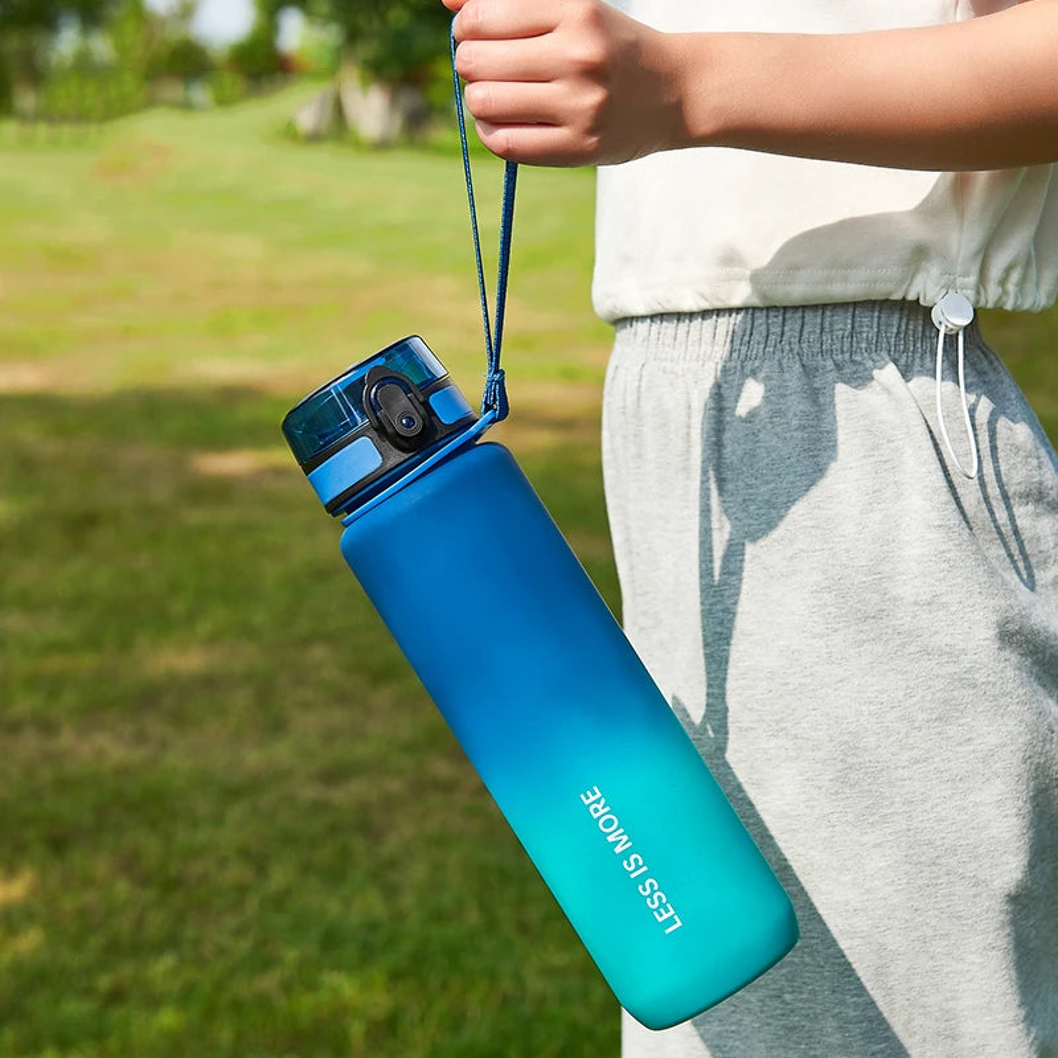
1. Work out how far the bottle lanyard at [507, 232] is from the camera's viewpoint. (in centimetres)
about 87.6cm
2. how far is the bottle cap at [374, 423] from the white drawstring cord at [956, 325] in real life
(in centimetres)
about 23.3cm
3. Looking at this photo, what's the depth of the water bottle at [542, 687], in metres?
about 0.861m
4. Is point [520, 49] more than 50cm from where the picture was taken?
yes
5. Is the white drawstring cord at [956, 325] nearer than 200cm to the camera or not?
yes
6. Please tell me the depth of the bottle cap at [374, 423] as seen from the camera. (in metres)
about 0.860m
